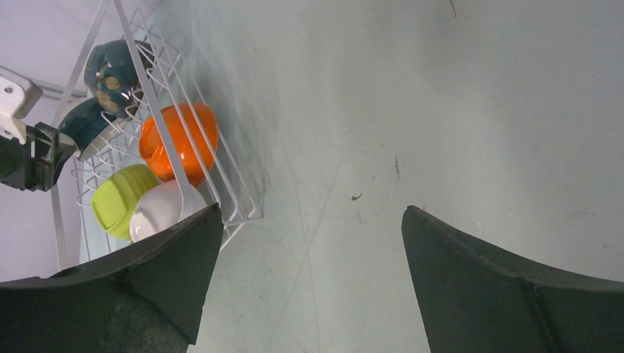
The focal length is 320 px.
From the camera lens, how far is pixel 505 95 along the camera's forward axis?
8.90 inches

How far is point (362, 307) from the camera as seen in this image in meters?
0.276

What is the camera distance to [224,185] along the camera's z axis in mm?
414

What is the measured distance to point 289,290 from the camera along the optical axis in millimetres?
329

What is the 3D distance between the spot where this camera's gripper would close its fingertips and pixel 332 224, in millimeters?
160

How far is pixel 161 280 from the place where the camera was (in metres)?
0.089

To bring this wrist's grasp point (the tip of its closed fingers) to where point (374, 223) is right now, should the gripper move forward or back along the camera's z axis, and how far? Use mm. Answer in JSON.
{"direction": "forward", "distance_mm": 129}

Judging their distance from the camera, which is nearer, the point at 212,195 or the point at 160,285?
the point at 160,285

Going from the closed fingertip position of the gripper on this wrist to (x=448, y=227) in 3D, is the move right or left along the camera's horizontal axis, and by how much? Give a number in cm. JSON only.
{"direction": "right", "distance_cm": 4.9}

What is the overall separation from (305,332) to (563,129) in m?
0.273

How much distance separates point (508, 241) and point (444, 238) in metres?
0.147

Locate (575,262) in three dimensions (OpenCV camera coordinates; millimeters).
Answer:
(160, 53, 193)

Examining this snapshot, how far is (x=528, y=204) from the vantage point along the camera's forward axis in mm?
211

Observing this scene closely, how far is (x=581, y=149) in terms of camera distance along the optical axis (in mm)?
197

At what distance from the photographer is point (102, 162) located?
2.250 ft

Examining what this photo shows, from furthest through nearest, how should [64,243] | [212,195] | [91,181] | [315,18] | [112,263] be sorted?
[91,181] → [64,243] → [212,195] → [315,18] → [112,263]

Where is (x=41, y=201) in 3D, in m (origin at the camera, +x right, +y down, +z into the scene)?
(-0.652, 0.061, 0.749)

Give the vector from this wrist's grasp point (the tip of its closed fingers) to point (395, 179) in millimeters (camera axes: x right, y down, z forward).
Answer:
(71, -14, 122)

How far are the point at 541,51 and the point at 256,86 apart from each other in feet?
0.968

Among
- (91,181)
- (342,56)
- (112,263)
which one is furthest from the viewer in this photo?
(91,181)

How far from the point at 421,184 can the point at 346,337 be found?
15.2cm

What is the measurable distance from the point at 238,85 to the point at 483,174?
1.045 ft

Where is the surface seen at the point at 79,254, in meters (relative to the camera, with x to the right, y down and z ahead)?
(-0.550, 0.184, 0.735)

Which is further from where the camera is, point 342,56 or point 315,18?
point 315,18

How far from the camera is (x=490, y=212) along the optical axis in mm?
224

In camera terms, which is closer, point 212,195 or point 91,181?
point 212,195
